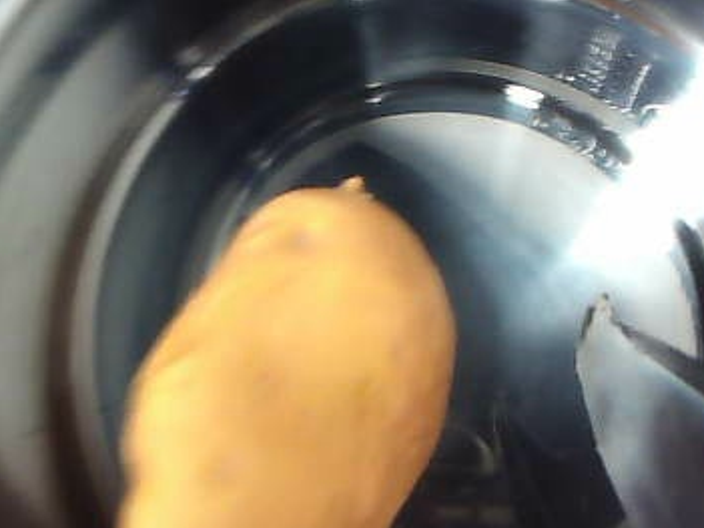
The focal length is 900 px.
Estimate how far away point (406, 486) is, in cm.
17.6
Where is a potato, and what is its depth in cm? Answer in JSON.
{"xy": [285, 400], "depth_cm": 17.0}
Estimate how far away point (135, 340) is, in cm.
23.8
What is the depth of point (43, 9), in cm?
19.1
